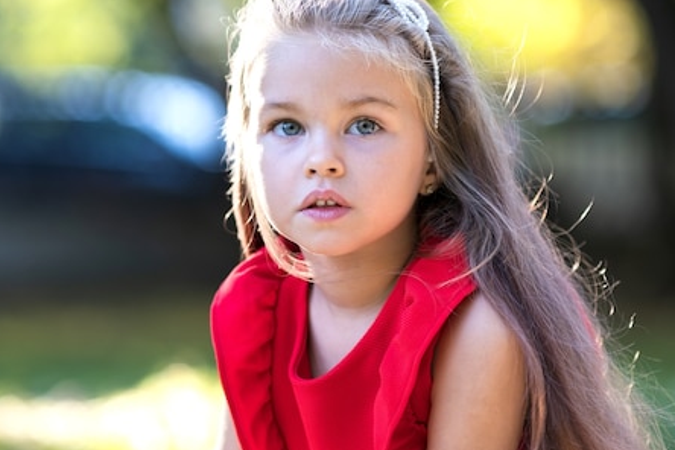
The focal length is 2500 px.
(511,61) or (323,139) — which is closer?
(323,139)

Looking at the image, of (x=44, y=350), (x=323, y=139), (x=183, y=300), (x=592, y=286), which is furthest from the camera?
(x=183, y=300)

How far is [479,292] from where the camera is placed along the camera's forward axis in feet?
13.3

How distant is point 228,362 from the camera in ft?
15.0

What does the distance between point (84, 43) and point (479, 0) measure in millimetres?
30393

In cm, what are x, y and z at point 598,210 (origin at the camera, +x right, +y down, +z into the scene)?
(219, -12, 2096)

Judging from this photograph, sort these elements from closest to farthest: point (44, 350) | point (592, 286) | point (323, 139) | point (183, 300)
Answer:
point (323, 139) → point (592, 286) → point (44, 350) → point (183, 300)

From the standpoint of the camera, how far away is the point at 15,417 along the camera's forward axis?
9.66 m

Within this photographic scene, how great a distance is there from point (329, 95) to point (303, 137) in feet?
0.32

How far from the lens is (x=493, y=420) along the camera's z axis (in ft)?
13.1

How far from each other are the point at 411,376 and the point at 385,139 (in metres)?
0.41

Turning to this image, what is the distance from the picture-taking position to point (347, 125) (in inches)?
163

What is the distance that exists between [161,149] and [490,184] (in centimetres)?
1634

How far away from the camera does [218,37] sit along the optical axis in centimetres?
3072

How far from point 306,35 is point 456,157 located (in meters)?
0.39

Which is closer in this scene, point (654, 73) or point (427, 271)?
point (427, 271)

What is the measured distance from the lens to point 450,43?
14.3 feet

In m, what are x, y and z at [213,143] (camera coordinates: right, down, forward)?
(-1.04, -0.68, 21.00)

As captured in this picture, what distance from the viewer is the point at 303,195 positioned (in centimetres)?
415

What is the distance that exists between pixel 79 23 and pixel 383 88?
51.8 m

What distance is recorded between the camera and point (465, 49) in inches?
178

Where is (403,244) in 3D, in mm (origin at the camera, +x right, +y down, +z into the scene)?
(118, 34, 4463)

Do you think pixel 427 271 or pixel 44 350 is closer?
pixel 427 271
